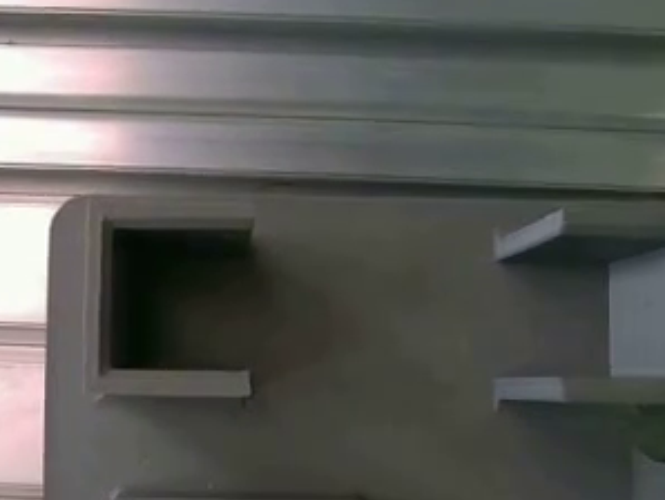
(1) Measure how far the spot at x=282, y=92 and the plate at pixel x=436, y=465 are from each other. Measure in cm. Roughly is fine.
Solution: 10 cm
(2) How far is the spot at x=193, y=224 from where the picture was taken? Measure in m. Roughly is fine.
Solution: 0.18 m
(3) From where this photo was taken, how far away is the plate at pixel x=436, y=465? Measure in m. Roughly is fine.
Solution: 0.21 m
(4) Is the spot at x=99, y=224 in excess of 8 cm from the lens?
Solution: Yes
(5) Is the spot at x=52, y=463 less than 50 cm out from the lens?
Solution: Yes
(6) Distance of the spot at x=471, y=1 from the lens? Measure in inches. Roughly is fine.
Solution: 9 in
